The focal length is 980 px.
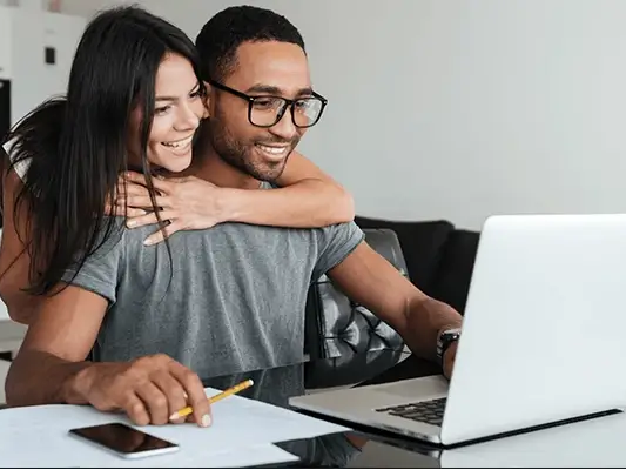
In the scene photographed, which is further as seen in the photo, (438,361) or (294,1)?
(294,1)

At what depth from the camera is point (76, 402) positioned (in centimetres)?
115

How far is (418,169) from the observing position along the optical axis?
4727 mm

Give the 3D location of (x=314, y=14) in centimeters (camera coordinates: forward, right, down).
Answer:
(526, 1, -118)

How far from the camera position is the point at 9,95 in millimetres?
5780

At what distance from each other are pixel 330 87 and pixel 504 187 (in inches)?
49.4

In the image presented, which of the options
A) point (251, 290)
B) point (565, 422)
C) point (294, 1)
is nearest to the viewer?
point (565, 422)

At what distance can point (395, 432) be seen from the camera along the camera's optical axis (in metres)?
1.06

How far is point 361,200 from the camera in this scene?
503cm

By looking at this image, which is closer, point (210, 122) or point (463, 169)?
point (210, 122)

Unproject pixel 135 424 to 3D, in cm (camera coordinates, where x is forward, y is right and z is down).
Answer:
(105, -19, 20)

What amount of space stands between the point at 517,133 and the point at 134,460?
11.9 ft

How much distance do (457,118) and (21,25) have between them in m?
2.80

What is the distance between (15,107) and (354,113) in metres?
2.14

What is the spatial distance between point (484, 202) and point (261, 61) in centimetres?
287

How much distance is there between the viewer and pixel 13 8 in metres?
5.72

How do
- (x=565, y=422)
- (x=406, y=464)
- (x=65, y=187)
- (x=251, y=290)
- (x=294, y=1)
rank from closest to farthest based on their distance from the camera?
1. (x=406, y=464)
2. (x=565, y=422)
3. (x=65, y=187)
4. (x=251, y=290)
5. (x=294, y=1)

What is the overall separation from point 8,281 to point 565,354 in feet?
3.65

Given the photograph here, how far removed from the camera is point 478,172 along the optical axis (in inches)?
175

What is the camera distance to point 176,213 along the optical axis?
158cm

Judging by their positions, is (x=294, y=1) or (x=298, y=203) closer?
(x=298, y=203)

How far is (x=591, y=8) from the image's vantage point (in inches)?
160

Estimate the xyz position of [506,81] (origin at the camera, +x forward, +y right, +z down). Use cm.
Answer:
(437, 87, -68)
